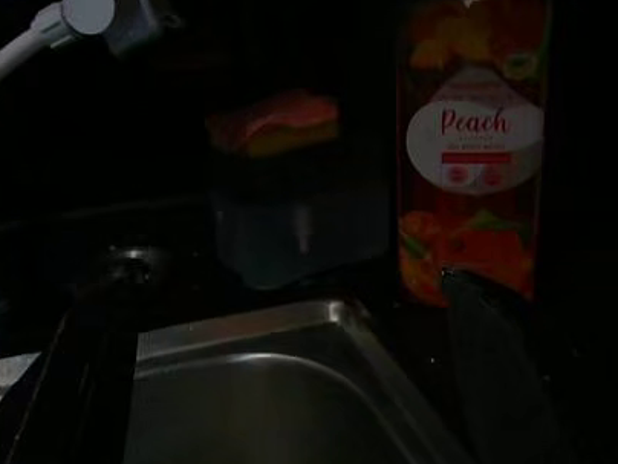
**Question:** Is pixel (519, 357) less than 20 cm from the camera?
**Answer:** Yes

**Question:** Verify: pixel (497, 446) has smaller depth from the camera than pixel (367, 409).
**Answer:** Yes

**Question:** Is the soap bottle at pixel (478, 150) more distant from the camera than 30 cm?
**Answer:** Yes

